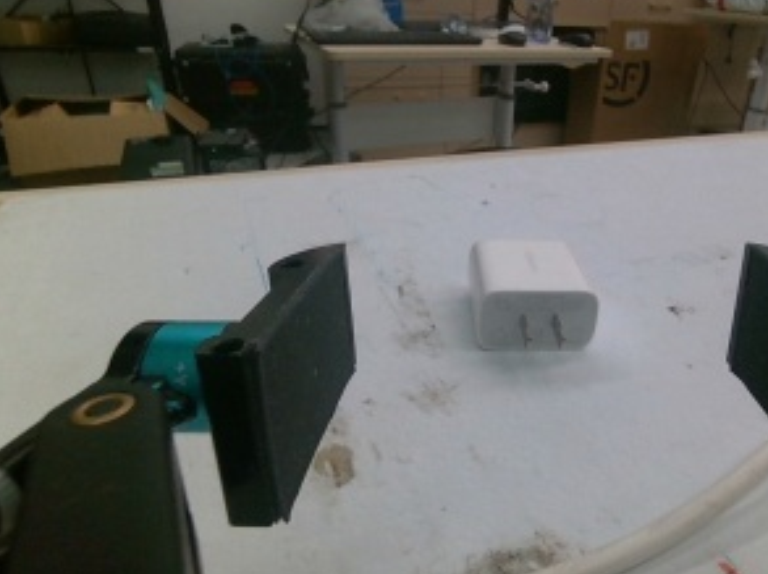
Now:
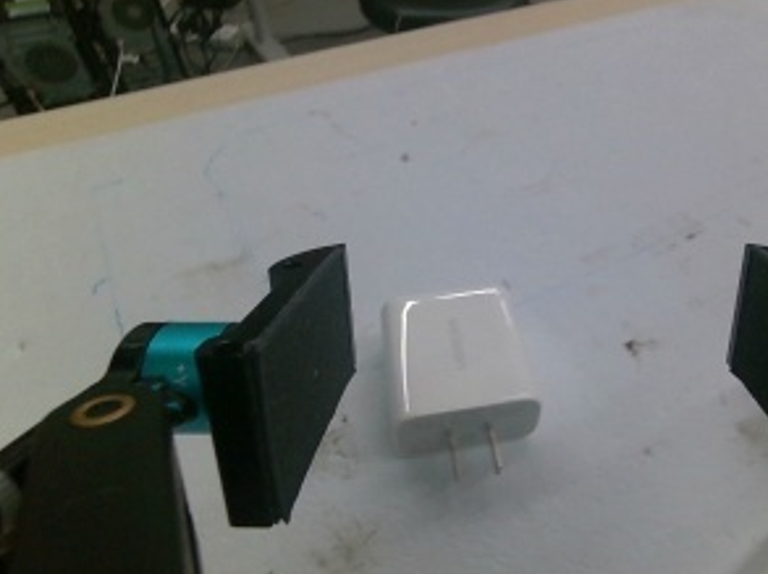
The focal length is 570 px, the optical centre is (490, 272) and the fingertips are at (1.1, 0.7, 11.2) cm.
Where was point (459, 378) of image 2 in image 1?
[533, 276]
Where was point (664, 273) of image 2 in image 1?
[701, 275]
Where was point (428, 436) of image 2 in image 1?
[505, 323]
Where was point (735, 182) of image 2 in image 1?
[761, 232]
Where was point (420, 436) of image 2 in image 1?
[499, 322]
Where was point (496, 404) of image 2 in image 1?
[563, 293]
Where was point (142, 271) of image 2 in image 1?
[279, 242]
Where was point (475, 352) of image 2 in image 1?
[546, 268]
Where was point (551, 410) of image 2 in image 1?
[606, 335]
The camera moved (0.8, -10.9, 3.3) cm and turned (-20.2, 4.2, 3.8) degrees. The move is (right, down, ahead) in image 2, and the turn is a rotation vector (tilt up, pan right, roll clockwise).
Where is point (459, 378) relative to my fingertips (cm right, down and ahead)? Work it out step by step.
In image 1: (533, 276)
Lens distortion: small
With the camera's turn undone = (533, 276) rotated by (20.2, -4.2, -3.8) degrees = (485, 65)
Disparity in y = 65 - 378 = -313 px
Pixels from centre = 65 - 272 = -207 px
Depth = (focal length · move down - pixels from centre · move ahead) / disparity = (570 · (-10.9) - (-207) · 3.3) / (-313) = (-6213 - (-683.1)) / (-313) = -5529.9 / (-313) = 17.7 cm
Right of the camera = (x - centre x) · depth / focal length = (459 - 490) · 17.7 / 570 = -1.0 cm
Down from the camera = (y - centre y) · depth / focal length = (378 - 272) · 17.7 / 570 = 3.3 cm
Offset = (right, down, depth) - fingertips = (-1.0, 3.3, 17.7) - (1.1, 0.7, 11.2) = (-2.1, 2.6, 6.5) cm
Between the fingers? no
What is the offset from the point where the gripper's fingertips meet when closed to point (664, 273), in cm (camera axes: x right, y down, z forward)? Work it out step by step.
In image 1: (701, 275)
Lens distortion: small
With the camera's turn undone = (701, 275) rotated by (20.2, -4.2, -3.8) degrees = (659, 55)
Disparity in y = 55 - 273 = -218 px
Pixels from centre = 55 - 272 = -217 px
Depth = (focal length · move down - pixels from centre · move ahead) / disparity = (570 · (-10.9) - (-217) · 3.3) / (-218) = (-6213 - (-716.1)) / (-218) = -5496.9 / (-218) = 25.2 cm
Right of the camera = (x - centre x) · depth / focal length = (664 - 490) · 25.2 / 570 = 7.7 cm
Down from the camera = (y - centre y) · depth / focal length = (273 - 272) · 25.2 / 570 = 0.0 cm
Offset = (right, down, depth) - fingertips = (7.7, 0.0, 25.2) - (1.1, 0.7, 11.2) = (6.6, -0.7, 14.0) cm
Between the fingers? no
